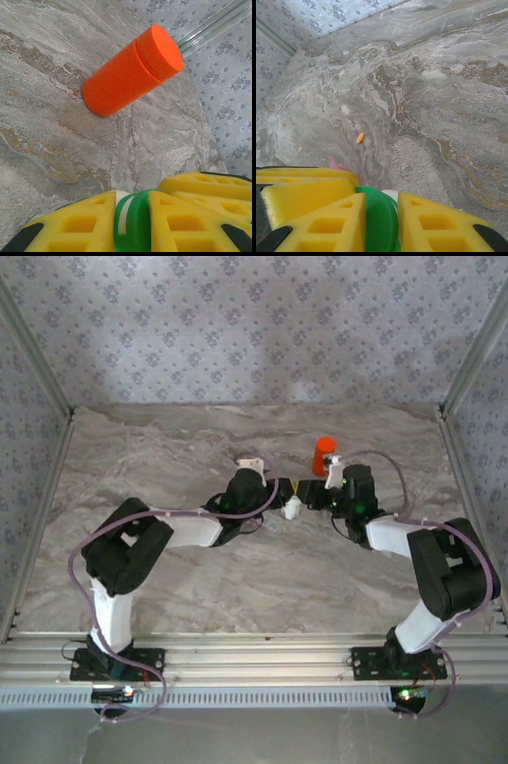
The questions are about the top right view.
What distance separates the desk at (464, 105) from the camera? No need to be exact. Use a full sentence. The distance from the camera to the desk at (464, 105) is 22 cm.
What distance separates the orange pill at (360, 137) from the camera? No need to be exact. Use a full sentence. The distance from the camera to the orange pill at (360, 137) is 28 cm.
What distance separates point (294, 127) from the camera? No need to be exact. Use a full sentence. The distance from the camera to point (294, 127) is 43 cm.
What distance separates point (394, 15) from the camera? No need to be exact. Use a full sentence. The distance from the camera to point (394, 15) is 41 cm.
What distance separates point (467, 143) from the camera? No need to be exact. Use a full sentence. The distance from the camera to point (467, 143) is 19 cm.
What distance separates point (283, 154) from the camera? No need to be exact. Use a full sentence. The distance from the camera to point (283, 154) is 40 cm.
